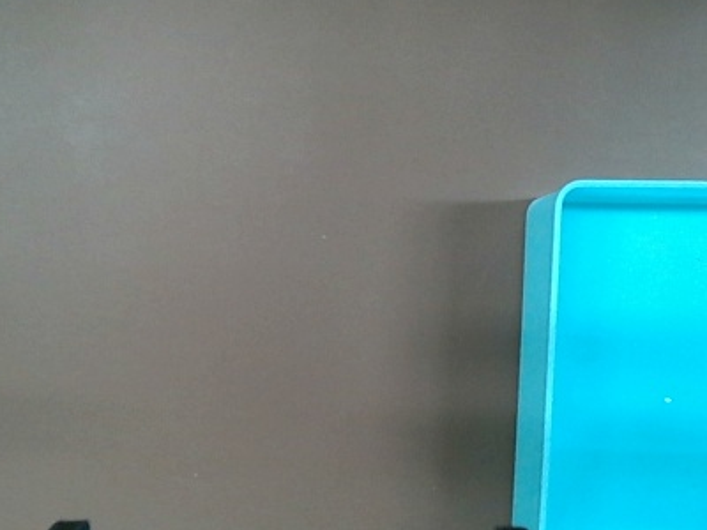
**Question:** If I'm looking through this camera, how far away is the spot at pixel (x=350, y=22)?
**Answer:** Depth: 49.1 cm.

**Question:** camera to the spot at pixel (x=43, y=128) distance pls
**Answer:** Estimated at 49.4 cm.

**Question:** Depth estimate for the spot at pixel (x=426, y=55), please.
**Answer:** That's 49.3 cm.

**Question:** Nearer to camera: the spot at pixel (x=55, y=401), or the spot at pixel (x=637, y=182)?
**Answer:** The spot at pixel (x=637, y=182), by the look of it.

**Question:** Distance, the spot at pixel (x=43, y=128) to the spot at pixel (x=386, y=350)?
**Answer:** About 29.8 cm apart.

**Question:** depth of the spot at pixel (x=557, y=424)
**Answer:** I'd estimate 51.5 cm.

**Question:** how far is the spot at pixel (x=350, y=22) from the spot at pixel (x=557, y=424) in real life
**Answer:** 33.3 cm

